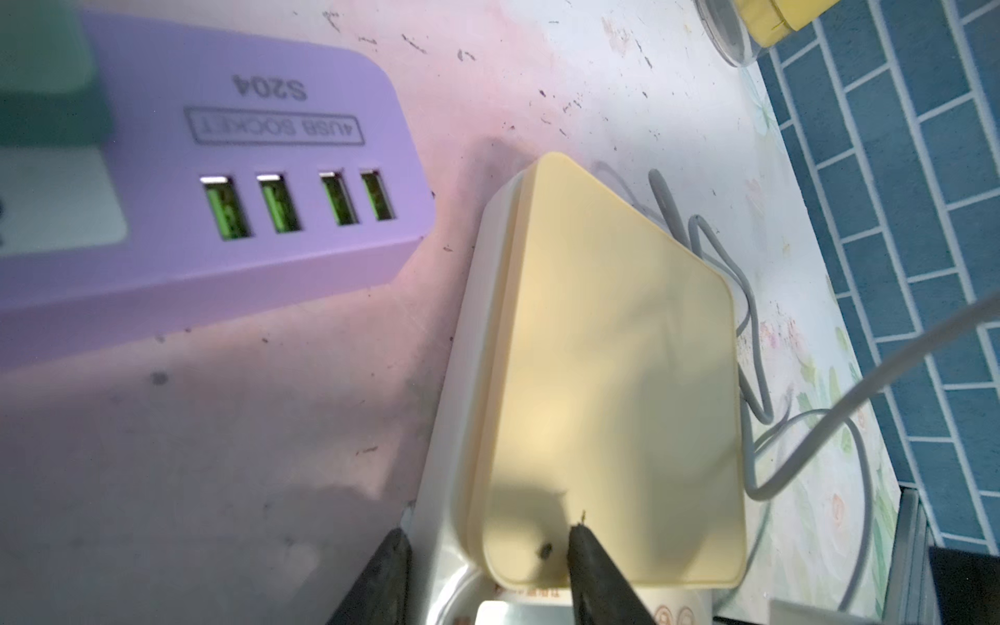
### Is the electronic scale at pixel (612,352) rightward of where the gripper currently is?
Yep

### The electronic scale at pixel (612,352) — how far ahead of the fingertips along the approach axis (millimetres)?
43 mm

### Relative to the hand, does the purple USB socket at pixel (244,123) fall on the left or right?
Left

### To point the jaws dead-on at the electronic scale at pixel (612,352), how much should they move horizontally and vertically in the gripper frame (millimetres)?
Right: 43 mm, up: 28 mm

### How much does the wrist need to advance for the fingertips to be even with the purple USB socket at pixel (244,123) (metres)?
0.023 m

